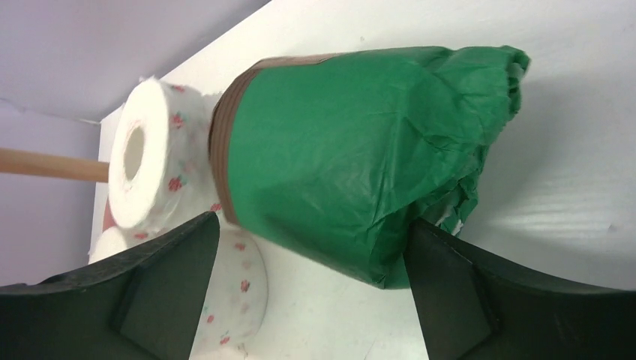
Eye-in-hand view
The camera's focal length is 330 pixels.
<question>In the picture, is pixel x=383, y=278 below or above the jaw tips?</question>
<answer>below</answer>
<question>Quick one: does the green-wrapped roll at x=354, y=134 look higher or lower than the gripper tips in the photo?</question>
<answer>higher</answer>
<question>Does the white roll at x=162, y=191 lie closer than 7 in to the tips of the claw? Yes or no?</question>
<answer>yes</answer>
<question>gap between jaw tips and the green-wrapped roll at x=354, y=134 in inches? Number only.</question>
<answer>1.9</answer>
